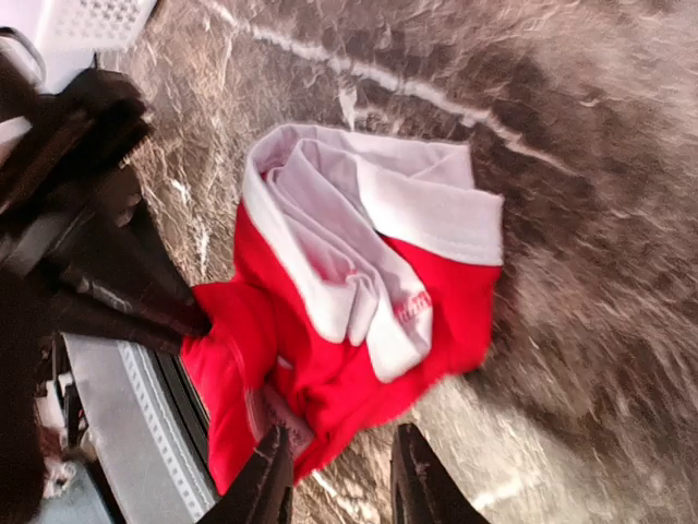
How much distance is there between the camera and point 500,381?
10.9cm

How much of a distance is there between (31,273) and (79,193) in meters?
0.032

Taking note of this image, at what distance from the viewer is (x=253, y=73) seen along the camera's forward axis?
177 millimetres

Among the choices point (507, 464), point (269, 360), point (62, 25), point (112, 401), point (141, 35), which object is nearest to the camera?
point (507, 464)

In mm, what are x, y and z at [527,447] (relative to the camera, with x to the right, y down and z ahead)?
(62, 61, 102)

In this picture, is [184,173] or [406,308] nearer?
[406,308]

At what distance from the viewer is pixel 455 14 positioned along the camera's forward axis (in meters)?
0.108

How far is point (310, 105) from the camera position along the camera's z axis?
15.3 cm

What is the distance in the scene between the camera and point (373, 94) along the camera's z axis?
13.3 centimetres

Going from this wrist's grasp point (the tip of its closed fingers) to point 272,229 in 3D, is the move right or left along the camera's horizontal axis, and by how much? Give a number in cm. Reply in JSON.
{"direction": "left", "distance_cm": 2.3}

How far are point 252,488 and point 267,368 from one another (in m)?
0.070

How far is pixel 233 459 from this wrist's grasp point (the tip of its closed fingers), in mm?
44

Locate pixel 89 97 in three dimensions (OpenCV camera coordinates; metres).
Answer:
(-0.065, -0.043, 0.077)

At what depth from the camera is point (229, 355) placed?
13.1 cm

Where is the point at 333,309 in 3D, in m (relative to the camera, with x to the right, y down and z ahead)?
(-0.002, 0.014, 0.109)

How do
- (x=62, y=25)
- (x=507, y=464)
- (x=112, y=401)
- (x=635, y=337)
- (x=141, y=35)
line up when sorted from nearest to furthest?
1. (x=635, y=337)
2. (x=507, y=464)
3. (x=62, y=25)
4. (x=141, y=35)
5. (x=112, y=401)

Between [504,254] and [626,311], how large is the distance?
1.65 inches

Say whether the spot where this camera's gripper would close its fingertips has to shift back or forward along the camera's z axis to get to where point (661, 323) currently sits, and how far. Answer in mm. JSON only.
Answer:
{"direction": "back", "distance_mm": 17}

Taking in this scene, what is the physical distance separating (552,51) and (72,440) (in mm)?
1082

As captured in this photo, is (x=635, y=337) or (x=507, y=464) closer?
(x=635, y=337)

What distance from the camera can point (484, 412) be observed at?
0.113 metres

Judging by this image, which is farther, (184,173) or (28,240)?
(184,173)

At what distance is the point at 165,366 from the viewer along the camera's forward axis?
0.266 meters

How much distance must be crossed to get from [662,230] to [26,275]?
0.603 feet

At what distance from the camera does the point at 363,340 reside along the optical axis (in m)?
0.114

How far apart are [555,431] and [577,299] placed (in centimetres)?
4.3

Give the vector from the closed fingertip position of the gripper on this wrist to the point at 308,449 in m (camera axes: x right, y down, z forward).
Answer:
(-0.012, 0.019, 0.036)
